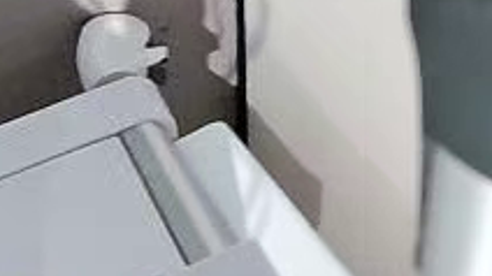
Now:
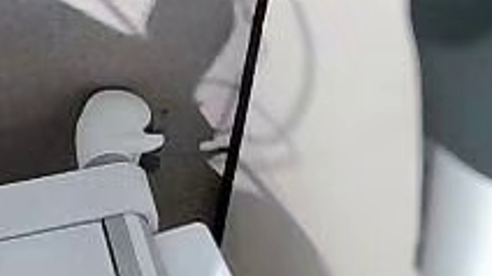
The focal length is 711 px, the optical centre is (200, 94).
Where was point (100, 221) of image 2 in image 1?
[118, 135]
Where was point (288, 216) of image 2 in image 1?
[304, 106]
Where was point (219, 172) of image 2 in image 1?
[229, 76]
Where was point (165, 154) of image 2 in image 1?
[171, 64]
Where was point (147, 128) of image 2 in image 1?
[148, 43]
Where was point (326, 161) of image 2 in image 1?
[329, 36]
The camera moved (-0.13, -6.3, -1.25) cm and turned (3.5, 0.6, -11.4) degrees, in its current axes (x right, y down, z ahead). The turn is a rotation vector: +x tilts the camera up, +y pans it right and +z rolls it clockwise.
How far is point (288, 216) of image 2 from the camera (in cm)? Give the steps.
Same point in image 1: (304, 106)
Lens distortion: small
With the camera's turn undone = (304, 106) rotated by (-3.5, -0.6, 11.4) degrees = (288, 169)
Disparity in y = 169 − 216 = -47 px
Pixels from centre = 169 − 94 = 75 px
Depth = (focal length × move down − pixels from centre × move ahead) ÷ disparity = (711 × (-6.3) − 75 × (-1.25)) ÷ (-47) = (-4479.3 − (-93.75)) ÷ (-47) = -4385.55 ÷ (-47) = 93.3 cm
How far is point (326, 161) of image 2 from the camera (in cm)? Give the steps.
Same point in image 1: (329, 36)
Lens distortion: small
With the camera's turn undone = (329, 36) rotated by (-3.5, -0.6, 11.4) degrees = (326, 105)
Disparity in y = 105 − 161 = -56 px
Pixels from centre = 105 − 94 = 11 px
Depth = (focal length × move down − pixels from centre × move ahead) ÷ disparity = (711 × (-6.3) − 11 × (-1.25)) ÷ (-56) = (-4479.3 − (-13.75)) ÷ (-56) = -4465.55 ÷ (-56) = 79.7 cm
